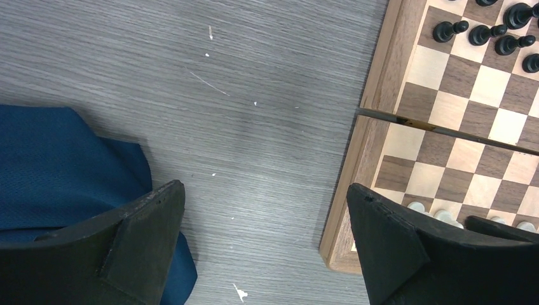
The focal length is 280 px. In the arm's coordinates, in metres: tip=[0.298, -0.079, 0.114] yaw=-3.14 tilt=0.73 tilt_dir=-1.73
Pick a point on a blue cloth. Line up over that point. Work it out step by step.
Blue cloth: at (74, 174)
Going straight down, the gripper lands at: (250, 156)
Offset right in the image ≈ -0.120 m
Offset up in the image ≈ 0.000 m
Image right, in the arm's axes = (cos(yaw), sin(yaw)) = (cos(-3.14), sin(-3.14)) = (-1.000, -0.002)
Image up, in the arm's axes = (-sin(yaw), cos(yaw)) = (0.002, -1.000)
Move = offset right · image right + offset up · image up = -0.120 · (-1.000, -0.002) + 0.000 · (0.002, -1.000) = (0.120, 0.000) m
Goal = tip + move = (0.298, -0.079) + (0.120, 0.000) = (0.418, -0.079) m
Distance to move = √(0.120² + 0.000²) = 0.120 m
Lined up already (within 0.02 m)? 0.120 ≥ 0.02, so no
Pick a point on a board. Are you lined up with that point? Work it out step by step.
Board: at (461, 88)
Going straight down, the gripper lands at: (250, 156)
Offset right in the image ≈ 0.175 m
Offset up in the image ≈ 0.060 m
Image right, in the arm's axes = (cos(yaw), sin(yaw)) = (cos(-3.14), sin(-3.14)) = (-1.000, -0.002)
Image up, in the arm's axes = (-sin(yaw), cos(yaw)) = (0.002, -1.000)
Move = offset right · image right + offset up · image up = 0.175 · (-1.000, -0.002) + 0.060 · (0.002, -1.000) = (-0.175, -0.060) m
Goal = tip + move = (0.298, -0.079) + (-0.175, -0.060) = (0.123, -0.139) m
Distance to move = √((-0.175)² + (-0.060)²) = 0.185 m
Lined up (within 0.02 m)? 0.185 ≥ 0.02, so no
